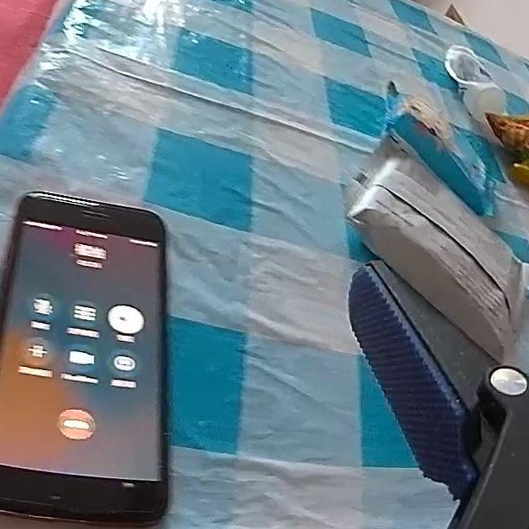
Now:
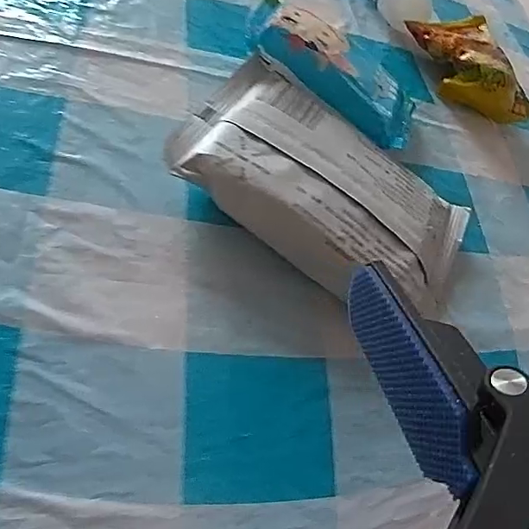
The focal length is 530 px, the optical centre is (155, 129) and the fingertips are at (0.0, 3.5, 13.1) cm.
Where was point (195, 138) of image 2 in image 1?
[357, 196]
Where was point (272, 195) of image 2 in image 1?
[416, 243]
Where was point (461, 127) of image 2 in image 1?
[525, 203]
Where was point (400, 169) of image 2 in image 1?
[490, 231]
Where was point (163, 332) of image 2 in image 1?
[343, 340]
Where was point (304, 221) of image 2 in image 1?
[437, 263]
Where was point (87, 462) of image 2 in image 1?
[298, 435]
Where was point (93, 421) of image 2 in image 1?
[301, 403]
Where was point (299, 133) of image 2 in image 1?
[428, 198]
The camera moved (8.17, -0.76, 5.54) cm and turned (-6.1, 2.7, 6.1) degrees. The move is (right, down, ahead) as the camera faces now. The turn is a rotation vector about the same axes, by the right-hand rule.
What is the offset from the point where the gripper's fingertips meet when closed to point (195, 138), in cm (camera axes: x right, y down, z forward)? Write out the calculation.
In image 1: (357, 196)
Lens distortion: too large to triangulate
Depth by eye ≈ 22.0 cm
Right of the camera = (x − centre x) × depth ÷ focal length = (195 − 155) × 22.0 ÷ 530 = 1.7 cm
Down from the camera = (y − centre y) × depth ÷ focal length = (138 − 129) × 22.0 ÷ 530 = 0.4 cm
Offset = (right, down, depth) − fingertips = (1.7, 0.4, 22.0) − (0.0, 3.5, 13.1) = (1.7, -3.1, 8.9) cm
Would closing now pinch that exact spot? no
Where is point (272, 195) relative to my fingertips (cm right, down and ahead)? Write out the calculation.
In image 1: (416, 243)
Lens distortion: too large to triangulate
Depth by eye ≈ 19.8 cm
Right of the camera = (x − centre x) × depth ÷ focal length = (272 − 155) × 19.8 ÷ 530 = 4.4 cm
Down from the camera = (y − centre y) × depth ÷ focal length = (195 − 129) × 19.8 ÷ 530 = 2.5 cm
Offset = (right, down, depth) − fingertips = (4.4, 2.5, 19.8) − (0.0, 3.5, 13.1) = (4.4, -1.0, 6.7) cm
Would closing now pinch that exact spot? no
